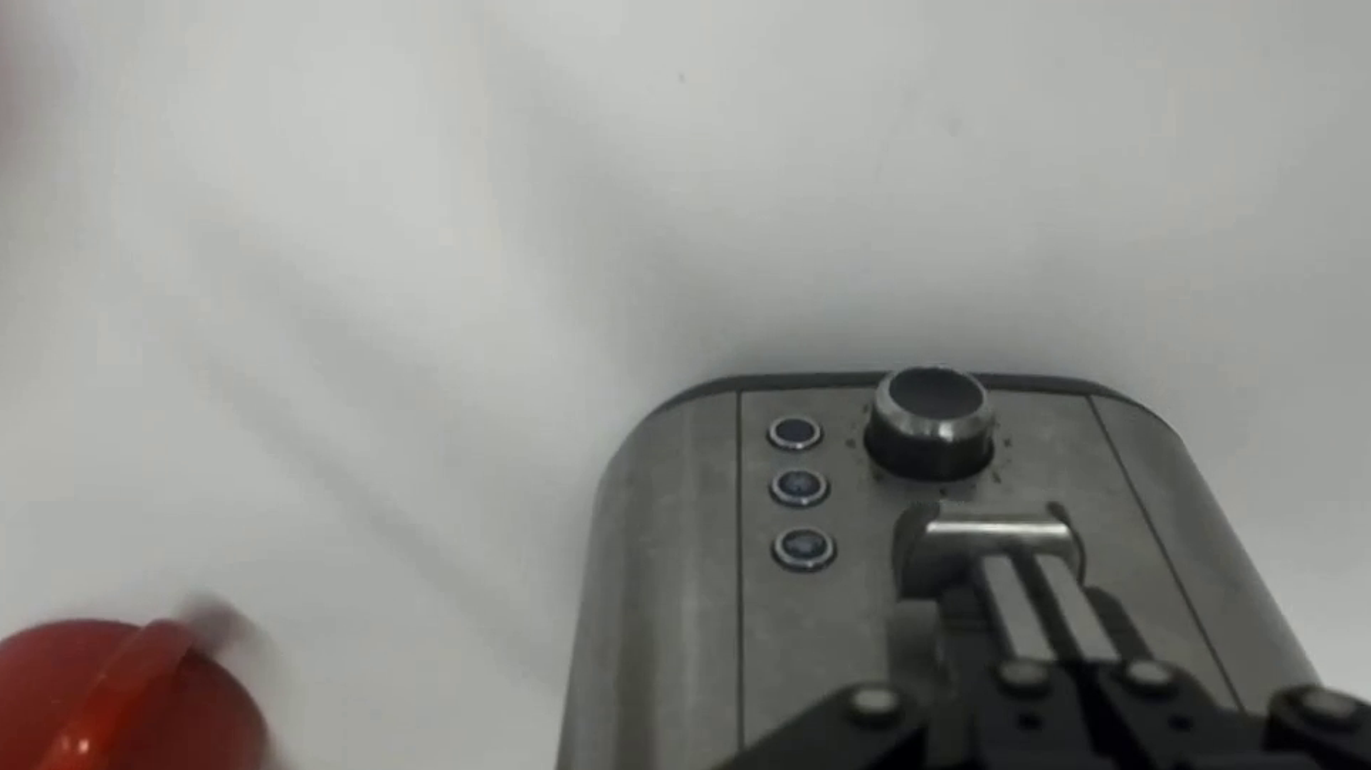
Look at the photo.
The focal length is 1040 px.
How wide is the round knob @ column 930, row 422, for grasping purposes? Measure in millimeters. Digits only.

25

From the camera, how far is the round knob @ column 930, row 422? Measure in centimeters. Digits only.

19.9

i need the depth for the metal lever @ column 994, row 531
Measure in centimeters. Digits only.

17.4

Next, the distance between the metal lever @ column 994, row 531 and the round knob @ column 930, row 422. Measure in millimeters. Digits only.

34

